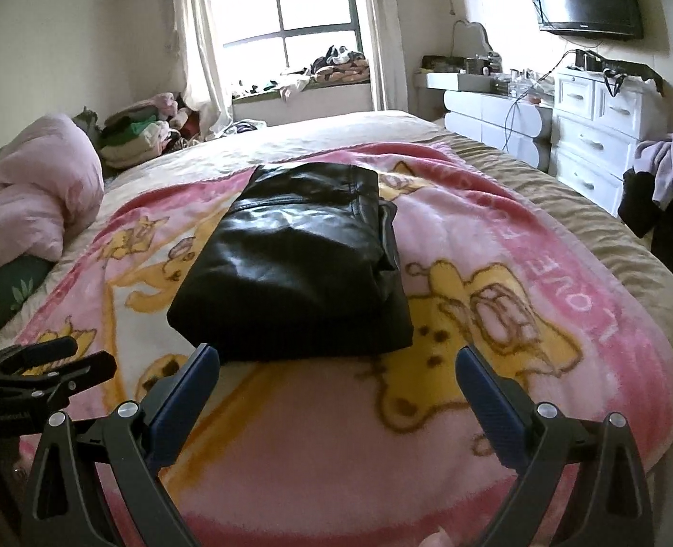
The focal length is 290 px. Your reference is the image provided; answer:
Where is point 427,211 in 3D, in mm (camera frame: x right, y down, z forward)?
(141, -95, 432)

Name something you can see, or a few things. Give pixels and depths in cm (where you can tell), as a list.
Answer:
- black leather garment (291, 267): 22.9 cm
- window (287, 4)
- pink cartoon blanket (506, 249): 33.9 cm
- pink quilt (38, 181)

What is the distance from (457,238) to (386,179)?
0.864ft

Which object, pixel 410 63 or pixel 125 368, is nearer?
pixel 125 368

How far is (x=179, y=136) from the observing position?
1890 millimetres

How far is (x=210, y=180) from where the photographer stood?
0.808 m

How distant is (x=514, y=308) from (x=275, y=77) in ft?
10.418

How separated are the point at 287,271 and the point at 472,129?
204.8 cm

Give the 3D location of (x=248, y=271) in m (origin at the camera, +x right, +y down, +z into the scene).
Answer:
(-0.073, -0.001, 0.237)

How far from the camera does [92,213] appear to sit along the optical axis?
0.800 m

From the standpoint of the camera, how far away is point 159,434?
6.3 centimetres

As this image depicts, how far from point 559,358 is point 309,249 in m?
0.240

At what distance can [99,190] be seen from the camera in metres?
0.796

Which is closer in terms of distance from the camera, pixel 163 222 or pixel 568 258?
pixel 568 258

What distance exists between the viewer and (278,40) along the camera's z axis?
247.8 cm

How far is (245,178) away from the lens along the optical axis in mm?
740

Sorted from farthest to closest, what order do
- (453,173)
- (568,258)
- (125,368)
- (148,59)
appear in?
(148,59) > (453,173) > (568,258) > (125,368)

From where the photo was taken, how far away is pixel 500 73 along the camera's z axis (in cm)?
161.5
